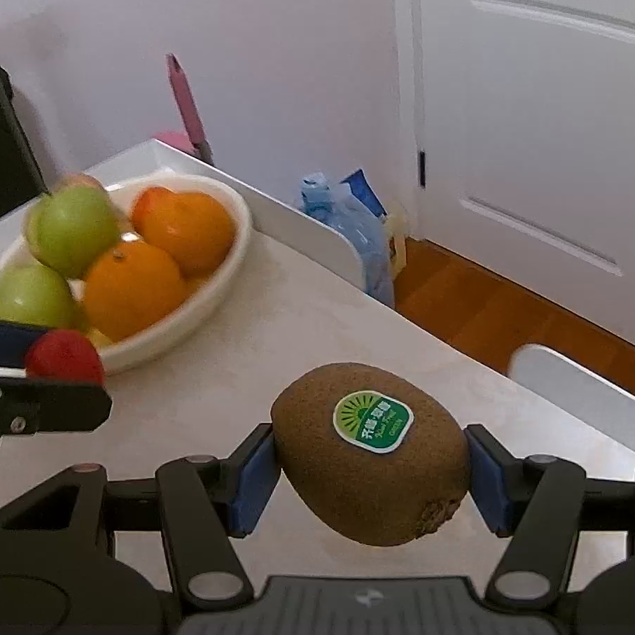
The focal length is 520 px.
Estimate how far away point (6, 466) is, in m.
0.23
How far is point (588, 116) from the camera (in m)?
0.98
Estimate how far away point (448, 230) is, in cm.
150.7
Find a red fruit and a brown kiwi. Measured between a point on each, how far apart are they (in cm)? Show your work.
Red fruit: pixel (62, 352), depth: about 15.7 cm
Brown kiwi: pixel (393, 498), depth: about 11.2 cm
Offset across the image: about 11.4 cm
Depth offset = 15.7 - 11.2 = 4.5 cm
Straight-line distance = sqrt(offset across the image^2 + depth offset^2) = sqrt(11.4^2 + 4.5^2) = 12.3 cm
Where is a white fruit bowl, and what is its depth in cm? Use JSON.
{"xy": [143, 346], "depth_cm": 25.4}
